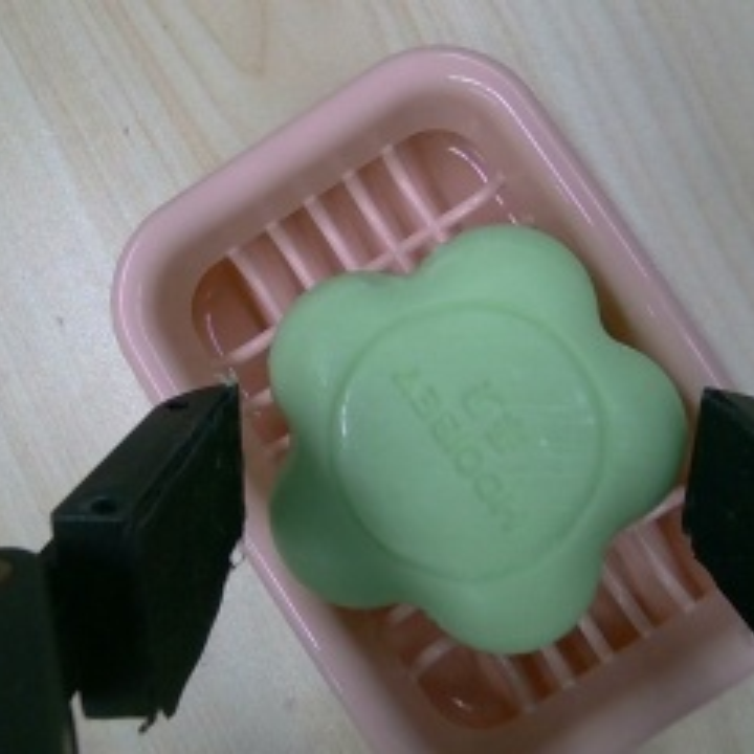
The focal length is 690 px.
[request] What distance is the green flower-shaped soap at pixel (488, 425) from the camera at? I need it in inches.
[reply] 3.8 in
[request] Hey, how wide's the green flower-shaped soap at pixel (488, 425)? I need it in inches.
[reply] 2.2 in
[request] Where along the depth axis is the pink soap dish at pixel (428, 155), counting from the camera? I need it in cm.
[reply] 12.4 cm
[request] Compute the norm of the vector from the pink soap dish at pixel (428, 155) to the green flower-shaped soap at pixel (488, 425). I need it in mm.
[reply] 55 mm
